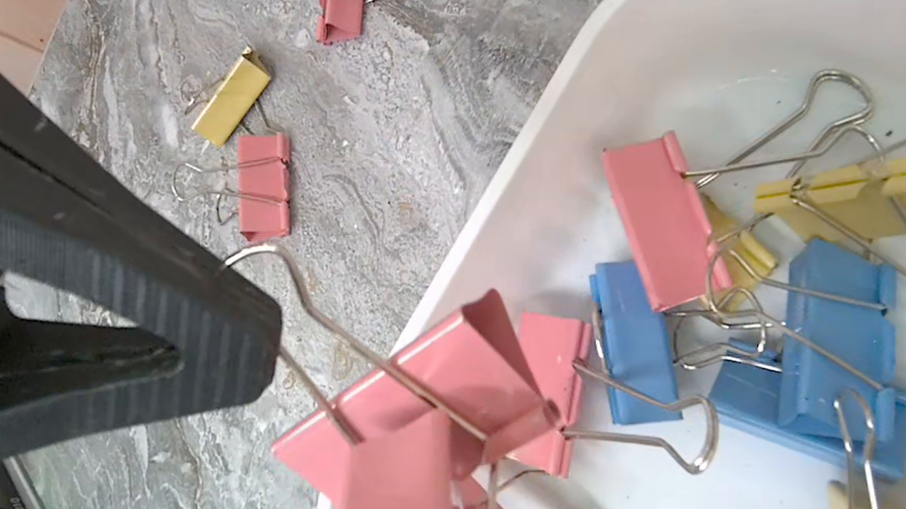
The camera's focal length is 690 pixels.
<question>To be horizontally centred in the wrist-camera photo, does the pink clip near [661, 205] need to move right or left?</question>
<answer>left</answer>
<question>Is the pink clip skinnier than 0.063 m? (yes/no)</question>
<answer>Yes</answer>
